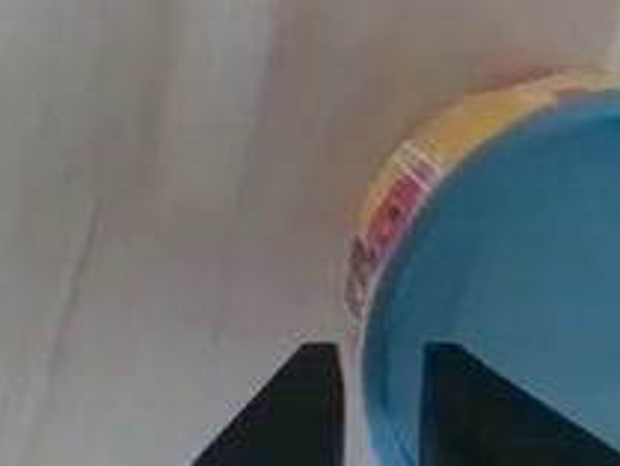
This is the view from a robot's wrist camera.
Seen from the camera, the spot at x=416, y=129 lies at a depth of 135 mm.
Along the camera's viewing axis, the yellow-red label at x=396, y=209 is 124 mm out.
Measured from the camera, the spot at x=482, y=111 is 126 mm away.
